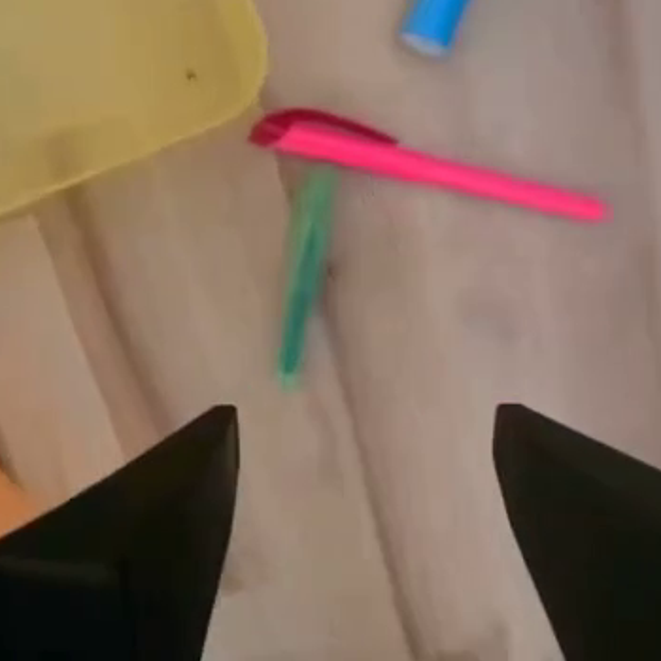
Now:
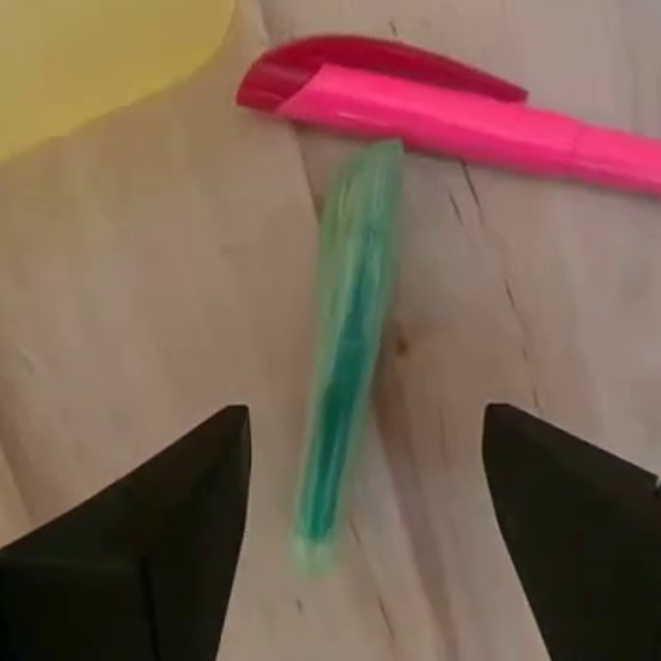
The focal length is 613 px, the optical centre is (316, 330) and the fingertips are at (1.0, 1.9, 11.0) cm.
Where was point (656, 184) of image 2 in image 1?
[468, 189]
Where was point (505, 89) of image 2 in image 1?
[387, 139]
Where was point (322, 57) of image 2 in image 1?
[293, 120]
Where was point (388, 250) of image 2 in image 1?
[325, 223]
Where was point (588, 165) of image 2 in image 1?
[431, 178]
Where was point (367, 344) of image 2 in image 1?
[314, 271]
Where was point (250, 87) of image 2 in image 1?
[255, 135]
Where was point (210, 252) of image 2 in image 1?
[229, 218]
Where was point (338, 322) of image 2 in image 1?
[298, 261]
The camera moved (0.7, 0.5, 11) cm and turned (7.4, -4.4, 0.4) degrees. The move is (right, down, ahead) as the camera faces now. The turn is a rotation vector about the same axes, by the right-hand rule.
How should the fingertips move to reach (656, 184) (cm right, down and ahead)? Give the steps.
Match in image 1: (468, 189)
Lens distortion: small
Without the rotation = (468, 189) rotated by (-7.4, 4.4, -0.4) degrees = (515, 267)
Parallax in x = 515 − 656 = -141 px
Pixels from centre = 515 − 316 = 199 px
Depth = (focal length × move right − pixels from centre × move ahead) ÷ parallax = (613 × 0.7 − 199 × 11) ÷ (-141) = (429.1 − 2189) ÷ (-141) = -1759.9 ÷ (-141) = 12.5 cm
Right of the camera = (x − centre x) × depth ÷ focal length = (656 − 316) × 12.5 ÷ 613 = 6.9 cm
Down from the camera = (y − centre y) × depth ÷ focal length = (184 − 330) × 12.5 ÷ 613 = -3.0 cm
Offset = (right, down, depth) − fingertips = (6.9, -3.0, 12.5) − (1.0, 1.9, 11.0) = (5.9, -4.9, 1.5) cm
Would closing now pinch that exact spot? no
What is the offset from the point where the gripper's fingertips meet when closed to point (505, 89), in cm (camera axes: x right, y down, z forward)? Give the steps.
Match in image 1: (387, 139)
Lens distortion: small
Without the rotation = (387, 139) rotated by (-7.4, 4.4, -0.4) degrees = (431, 221)
Parallax in y = 221 − 89 = 132 px
Pixels from centre = 221 − 330 = -109 px
Depth = (focal length × move down − pixels from centre × move ahead) ÷ parallax = (613 × 0.5 − (-109) × 11) ÷ 132 = (306.5 − (-1199)) ÷ 132 = 1505.5 ÷ 132 = 11.4 cm
Right of the camera = (x − centre x) × depth ÷ focal length = (505 − 316) × 11.4 ÷ 613 = 3.5 cm
Down from the camera = (y − centre y) × depth ÷ focal length = (89 − 330) × 11.4 ÷ 613 = -4.5 cm
Offset = (right, down, depth) − fingertips = (3.5, -4.5, 11.4) − (1.0, 1.9, 11.0) = (2.5, -6.4, 0.4) cm
Would closing now pinch that exact spot? no
